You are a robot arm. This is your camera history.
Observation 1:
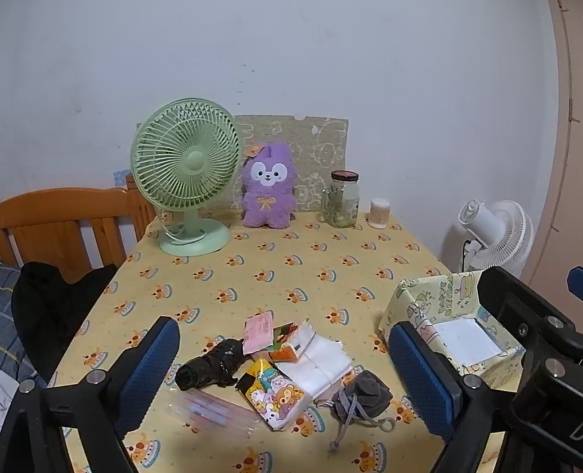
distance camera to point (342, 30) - 0.607 m
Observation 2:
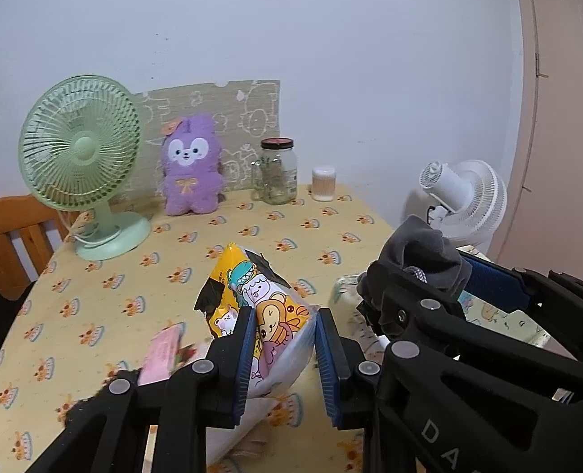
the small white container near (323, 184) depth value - 0.626 m
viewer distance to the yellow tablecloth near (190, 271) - 0.406 m
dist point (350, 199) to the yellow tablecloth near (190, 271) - 0.415 m
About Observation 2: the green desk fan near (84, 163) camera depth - 0.311 m
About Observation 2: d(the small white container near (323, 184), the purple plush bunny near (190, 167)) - 0.298 m
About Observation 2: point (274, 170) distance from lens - 0.586 m
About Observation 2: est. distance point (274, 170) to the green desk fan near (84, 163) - 0.383 m
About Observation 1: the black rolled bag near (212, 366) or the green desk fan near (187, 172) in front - the black rolled bag
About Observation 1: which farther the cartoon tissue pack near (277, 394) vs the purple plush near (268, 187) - the purple plush
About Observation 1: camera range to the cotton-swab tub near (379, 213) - 0.721 m
